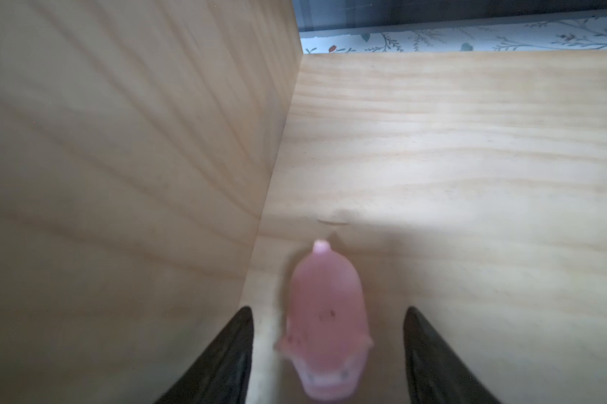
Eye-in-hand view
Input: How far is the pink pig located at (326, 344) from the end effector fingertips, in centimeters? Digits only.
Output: 1.2
